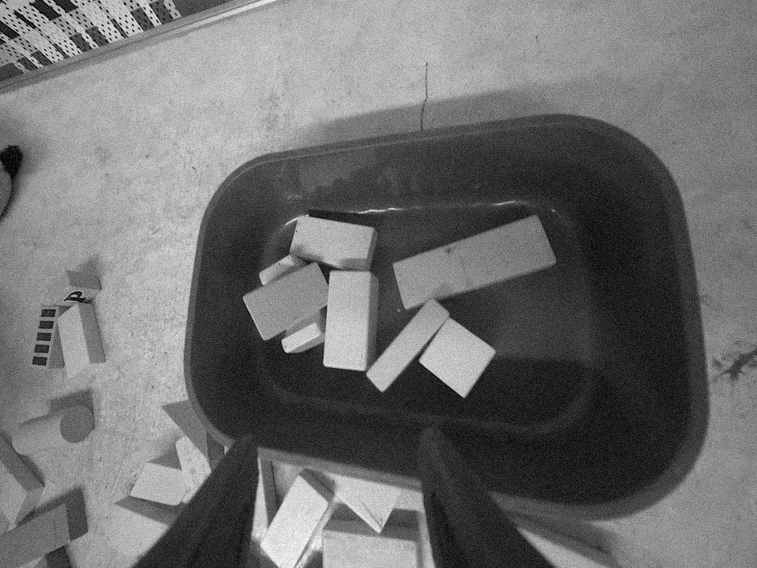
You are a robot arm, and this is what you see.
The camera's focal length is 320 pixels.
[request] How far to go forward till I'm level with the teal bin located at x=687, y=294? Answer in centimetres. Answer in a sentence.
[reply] Along the gripper's pointing direction, the teal bin located at x=687, y=294 lies ahead of the fingertips by 4.8 cm.
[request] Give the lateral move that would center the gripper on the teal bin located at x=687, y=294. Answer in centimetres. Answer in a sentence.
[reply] The side-to-side move that centers the gripper on the teal bin located at x=687, y=294 is 13.9 cm right.
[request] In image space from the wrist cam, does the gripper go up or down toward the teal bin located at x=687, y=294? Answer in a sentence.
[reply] For pointing at the teal bin located at x=687, y=294, the required shift in the wrist image is up.
